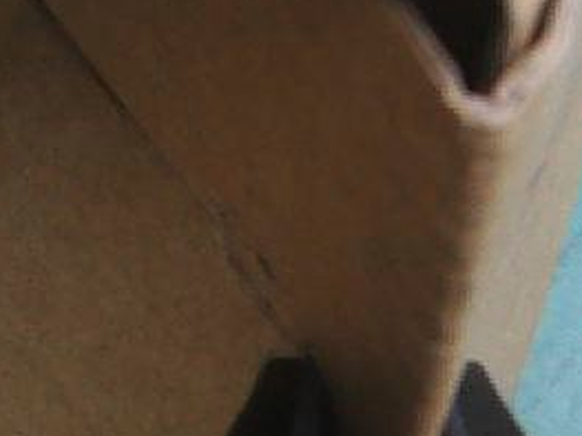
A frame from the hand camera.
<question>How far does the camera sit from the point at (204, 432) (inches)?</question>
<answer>5.2 inches.</answer>
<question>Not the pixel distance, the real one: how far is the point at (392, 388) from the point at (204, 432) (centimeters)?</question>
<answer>4.3 centimeters.</answer>
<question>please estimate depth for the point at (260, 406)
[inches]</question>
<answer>4.2 inches.</answer>
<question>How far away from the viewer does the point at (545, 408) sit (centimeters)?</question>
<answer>26.3 centimeters.</answer>
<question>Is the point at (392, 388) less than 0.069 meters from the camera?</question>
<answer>No.</answer>
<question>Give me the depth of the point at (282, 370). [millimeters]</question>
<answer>114 millimeters.</answer>
